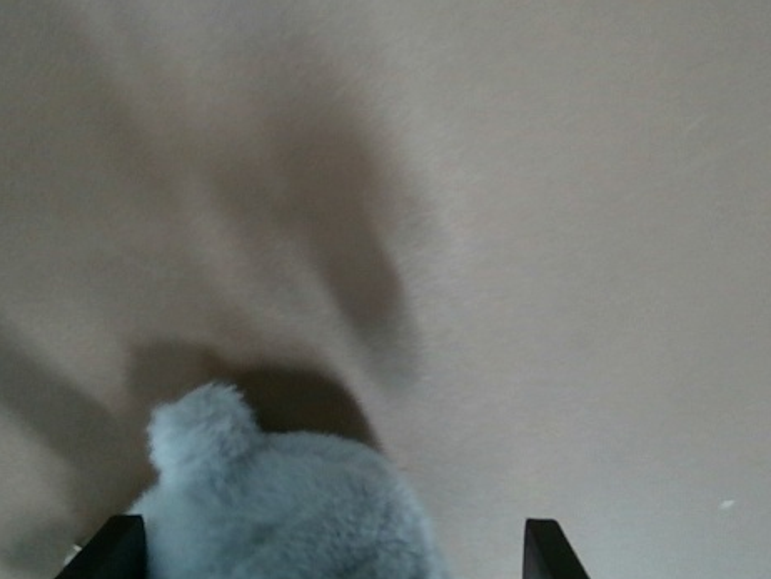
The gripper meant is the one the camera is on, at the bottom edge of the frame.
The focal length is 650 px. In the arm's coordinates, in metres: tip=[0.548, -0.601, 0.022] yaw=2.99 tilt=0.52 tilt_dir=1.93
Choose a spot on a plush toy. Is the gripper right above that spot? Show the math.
Plush toy: at (296, 571)
Going straight down, the gripper lands at: (313, 480)
Gap right in the image ≈ -0.011 m
Gap up in the image ≈ 0.022 m (as if seen from straight overhead; perspective puts the point's pixel below the landing spot)
Image right, in the arm's axes = (cos(yaw), sin(yaw)) = (cos(2.99), sin(2.99)) = (-0.989, 0.151)
Image up, in the arm's axes = (-sin(yaw), cos(yaw)) = (-0.151, -0.989)
Move = gap right · image right + gap up · image up = -0.011 · (-0.989, 0.151) + 0.022 · (-0.151, -0.989) = (0.008, -0.023) m
Target = tip + move = (0.548, -0.601) + (0.008, -0.023) = (0.556, -0.624) m
Length of the move = √(0.008² + (-0.023)²) = 0.024 m
Lined up (within 0.02 m)? 0.024 ≥ 0.02, so no
